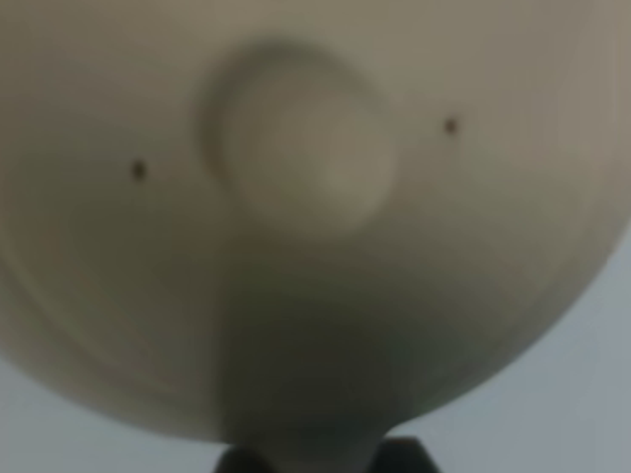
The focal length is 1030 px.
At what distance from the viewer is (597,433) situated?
0.421 meters

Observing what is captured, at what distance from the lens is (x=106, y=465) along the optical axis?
1.212 ft

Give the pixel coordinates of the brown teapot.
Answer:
(262,125)

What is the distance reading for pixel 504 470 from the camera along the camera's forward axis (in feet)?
1.423

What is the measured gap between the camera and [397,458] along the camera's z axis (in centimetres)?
11.0

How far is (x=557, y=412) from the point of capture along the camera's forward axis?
1.381 ft
